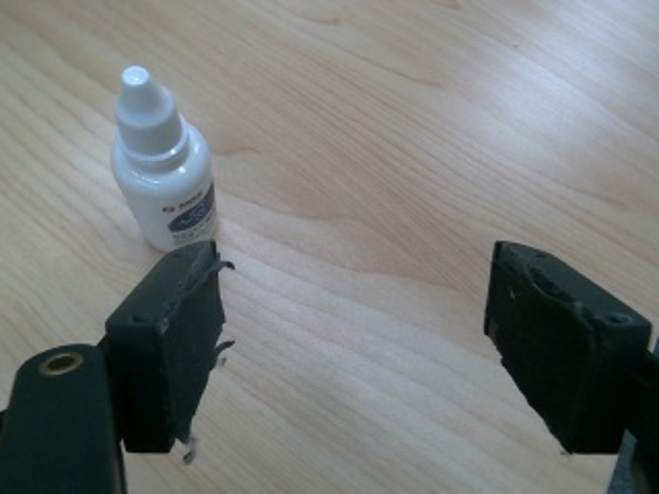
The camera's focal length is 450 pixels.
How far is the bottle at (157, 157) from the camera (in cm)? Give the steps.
Actual size ≈ 2.9 cm
Endpoints: (116, 178), (201, 136)
Size in the image = √((201 − 116)² + (178 − 136)²) = 95 px
Distance = focal length × actual size ÷ size in the image = 450 × 2.9 ÷ 95 = 13.7 cm
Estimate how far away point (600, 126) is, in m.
0.242
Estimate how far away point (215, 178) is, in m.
0.195
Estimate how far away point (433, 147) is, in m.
0.219
